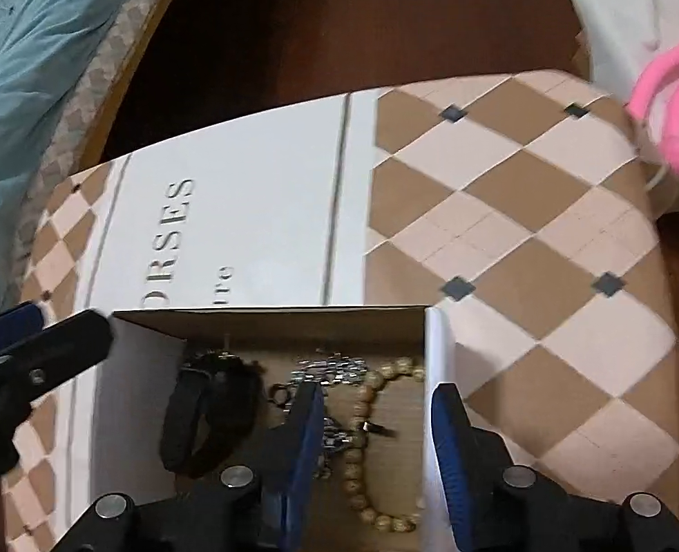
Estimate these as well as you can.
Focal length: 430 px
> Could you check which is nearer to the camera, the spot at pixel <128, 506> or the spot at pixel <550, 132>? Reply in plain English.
The closer one is the spot at pixel <128, 506>.
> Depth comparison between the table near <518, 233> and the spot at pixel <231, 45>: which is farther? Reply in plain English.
The spot at pixel <231, 45> is more distant.
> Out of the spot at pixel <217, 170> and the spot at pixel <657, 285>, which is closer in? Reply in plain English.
The spot at pixel <657, 285> is in front.
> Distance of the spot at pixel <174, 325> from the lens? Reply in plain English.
Depth: 227 mm.
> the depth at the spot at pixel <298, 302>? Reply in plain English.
The spot at pixel <298, 302> sits about 253 mm away.
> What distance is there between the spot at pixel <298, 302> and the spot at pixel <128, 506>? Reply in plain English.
Looks like 189 mm.
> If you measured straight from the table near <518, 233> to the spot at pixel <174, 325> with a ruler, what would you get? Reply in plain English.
Roughly 199 mm in a straight line.
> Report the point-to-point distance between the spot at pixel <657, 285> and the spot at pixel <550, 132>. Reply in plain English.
About 115 mm apart.
